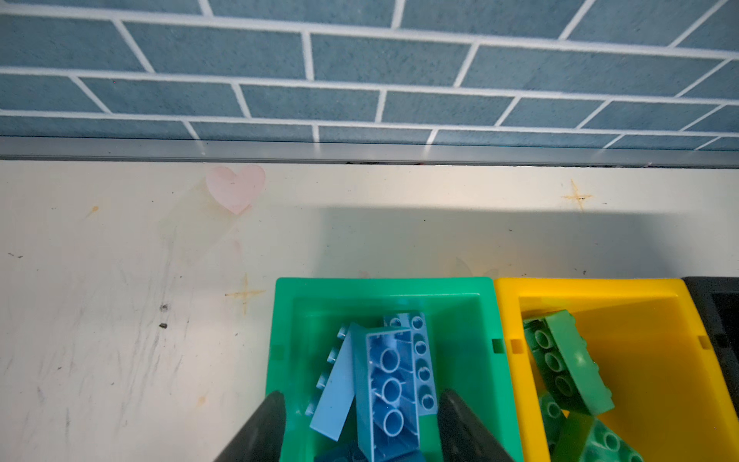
Operator: Identify whichever of the light blue lego at (424, 401) and the blue brick at (347, 58) lies farther from the camera. Return JSON.
Robot: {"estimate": "blue brick"}
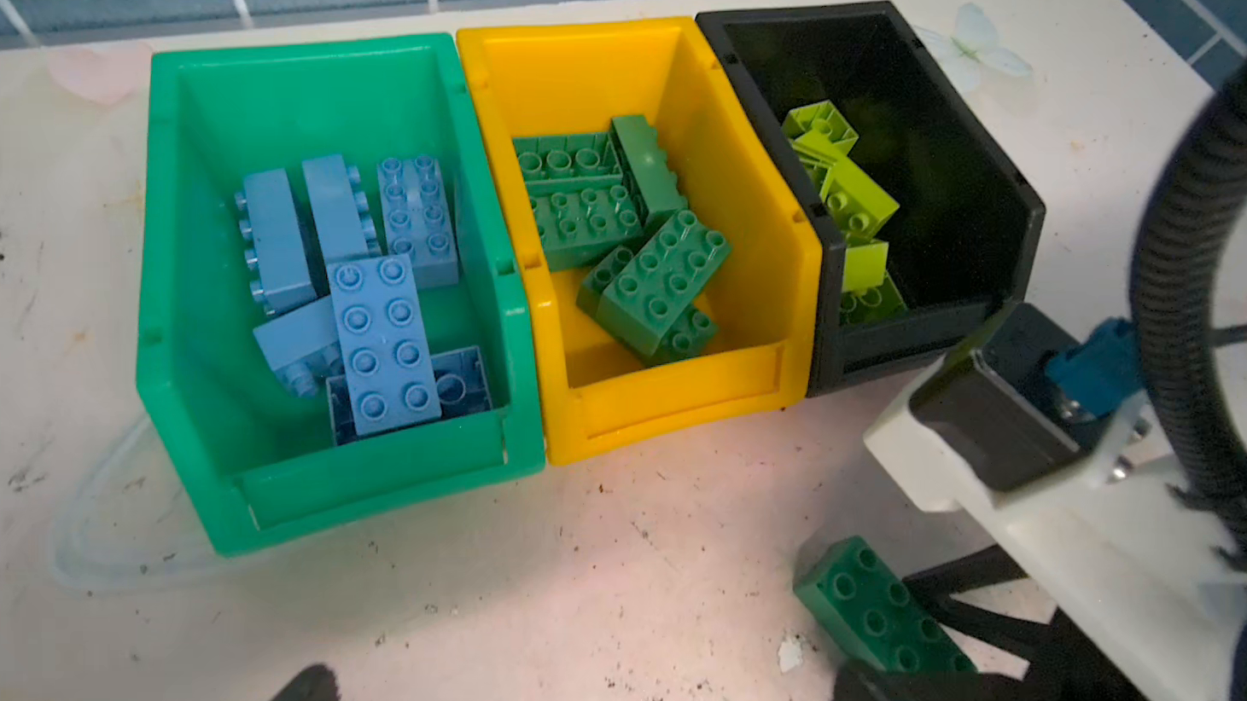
Operator: Identify whichever of the black bin at (849, 55) and the green bin at (263, 108) lies farther from the camera. Return JSON.
Robot: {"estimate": "black bin"}
